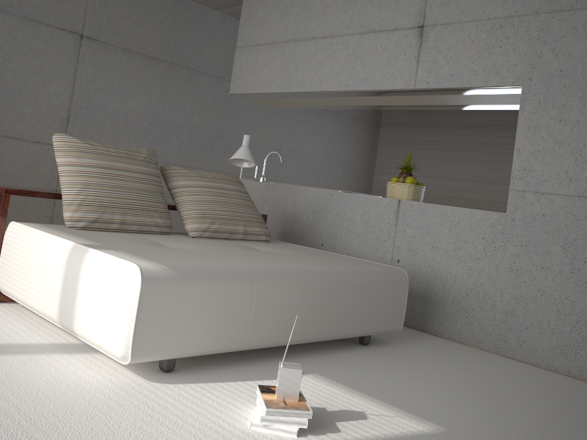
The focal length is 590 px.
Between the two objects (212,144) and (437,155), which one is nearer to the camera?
(212,144)

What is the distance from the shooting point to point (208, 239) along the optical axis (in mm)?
4309

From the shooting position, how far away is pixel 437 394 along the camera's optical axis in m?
3.18

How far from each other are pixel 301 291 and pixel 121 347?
42.7 inches

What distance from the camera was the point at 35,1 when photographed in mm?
5913

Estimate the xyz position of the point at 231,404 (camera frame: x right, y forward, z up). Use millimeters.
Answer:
(-266, 2624, -786)

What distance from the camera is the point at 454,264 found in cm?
461

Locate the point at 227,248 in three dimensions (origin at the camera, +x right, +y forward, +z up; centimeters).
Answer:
(-43, 391, -18)

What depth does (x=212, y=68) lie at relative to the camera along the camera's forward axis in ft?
24.8

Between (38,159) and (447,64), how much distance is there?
4224 mm

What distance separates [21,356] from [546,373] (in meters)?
3.16

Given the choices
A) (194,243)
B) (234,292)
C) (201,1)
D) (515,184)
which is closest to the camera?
(234,292)

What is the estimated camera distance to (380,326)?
3980 mm

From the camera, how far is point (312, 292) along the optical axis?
3.46 metres

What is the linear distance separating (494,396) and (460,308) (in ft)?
4.27

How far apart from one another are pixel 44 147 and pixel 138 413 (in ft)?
15.0

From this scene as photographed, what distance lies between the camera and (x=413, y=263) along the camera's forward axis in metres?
4.87

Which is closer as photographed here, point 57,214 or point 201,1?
point 57,214

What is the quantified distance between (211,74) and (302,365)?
16.8ft

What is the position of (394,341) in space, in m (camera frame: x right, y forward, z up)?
(0.71, 4.27, -0.85)

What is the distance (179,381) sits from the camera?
2825mm

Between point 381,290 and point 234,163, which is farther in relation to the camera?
point 234,163

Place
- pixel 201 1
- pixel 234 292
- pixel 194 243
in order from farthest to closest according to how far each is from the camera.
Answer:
1. pixel 201 1
2. pixel 194 243
3. pixel 234 292
